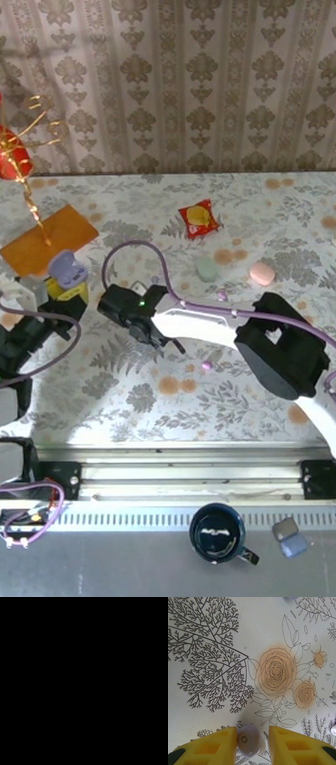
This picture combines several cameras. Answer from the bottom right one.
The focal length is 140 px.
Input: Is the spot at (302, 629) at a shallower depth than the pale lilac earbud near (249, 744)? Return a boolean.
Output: false
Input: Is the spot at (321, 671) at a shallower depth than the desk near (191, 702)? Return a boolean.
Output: false
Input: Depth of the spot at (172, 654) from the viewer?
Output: 7.2 centimetres
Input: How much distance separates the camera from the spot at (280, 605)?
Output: 10.3 centimetres
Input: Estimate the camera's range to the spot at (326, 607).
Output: 12.9 centimetres
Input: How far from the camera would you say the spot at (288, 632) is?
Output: 11.0 centimetres
